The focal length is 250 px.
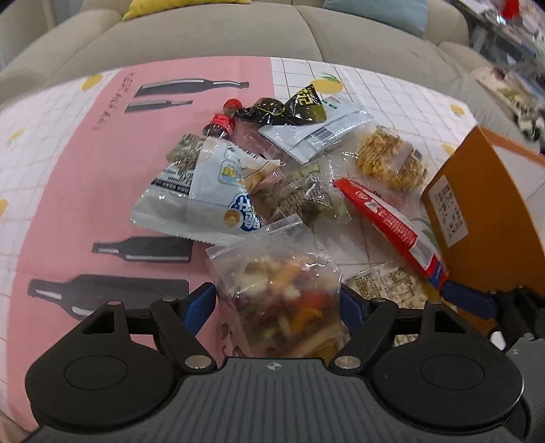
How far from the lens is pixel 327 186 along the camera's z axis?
211 millimetres

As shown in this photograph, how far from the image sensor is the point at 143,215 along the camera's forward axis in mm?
170

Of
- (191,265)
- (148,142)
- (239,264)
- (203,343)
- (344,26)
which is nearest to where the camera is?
(239,264)

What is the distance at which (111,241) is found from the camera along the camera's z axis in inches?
7.80

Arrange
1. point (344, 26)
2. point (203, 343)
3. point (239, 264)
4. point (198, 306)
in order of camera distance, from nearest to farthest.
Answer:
1. point (198, 306)
2. point (239, 264)
3. point (203, 343)
4. point (344, 26)

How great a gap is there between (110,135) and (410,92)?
21.01 inches

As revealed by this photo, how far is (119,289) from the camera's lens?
0.178 m

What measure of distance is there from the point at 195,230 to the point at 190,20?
0.667 metres

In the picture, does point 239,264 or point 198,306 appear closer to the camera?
point 198,306

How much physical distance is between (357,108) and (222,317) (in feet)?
0.934

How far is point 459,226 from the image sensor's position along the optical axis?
0.655 feet

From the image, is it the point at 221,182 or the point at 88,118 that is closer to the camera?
the point at 221,182

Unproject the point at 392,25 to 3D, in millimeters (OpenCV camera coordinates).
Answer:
(480, -821, 693)

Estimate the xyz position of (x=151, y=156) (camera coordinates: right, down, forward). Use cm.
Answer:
(-13.6, -7.8, 24.9)

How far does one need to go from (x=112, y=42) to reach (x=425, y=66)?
859 millimetres

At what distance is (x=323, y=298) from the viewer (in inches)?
5.01

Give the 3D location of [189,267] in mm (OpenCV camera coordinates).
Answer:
(-69, 32, 196)

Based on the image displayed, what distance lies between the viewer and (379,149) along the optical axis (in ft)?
0.817

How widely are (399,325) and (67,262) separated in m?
0.264

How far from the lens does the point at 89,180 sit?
0.745 ft

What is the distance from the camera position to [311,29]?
55.0 cm

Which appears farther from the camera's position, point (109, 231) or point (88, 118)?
point (88, 118)

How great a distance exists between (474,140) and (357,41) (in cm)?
53.8
